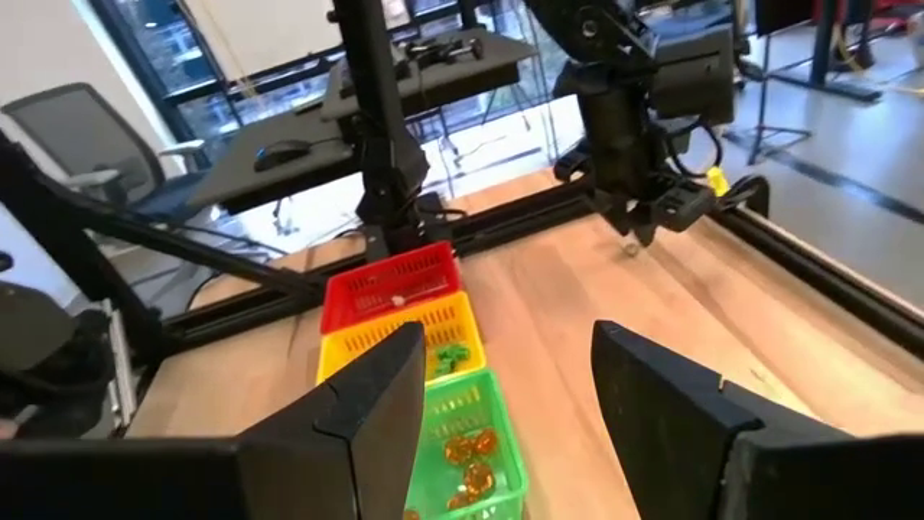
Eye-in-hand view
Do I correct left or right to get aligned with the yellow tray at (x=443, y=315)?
Left, judging by the image.

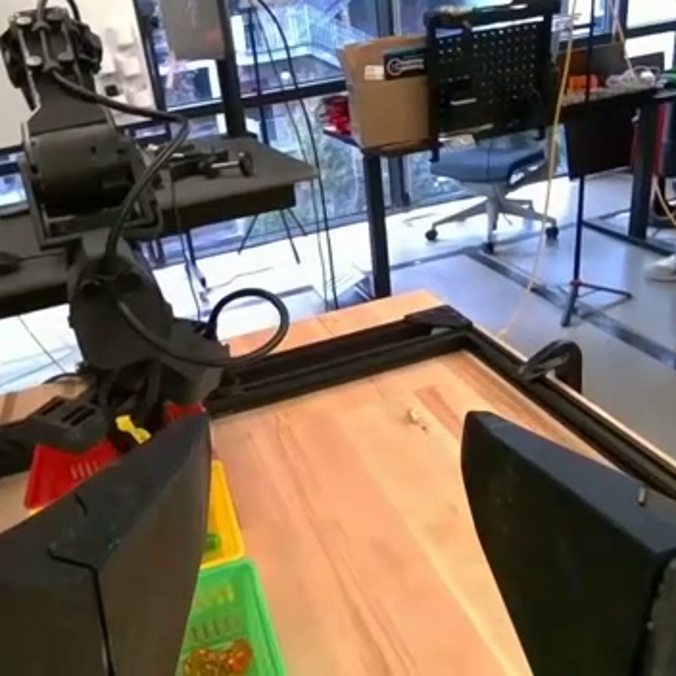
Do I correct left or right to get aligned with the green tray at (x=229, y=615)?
Left, judging by the image.

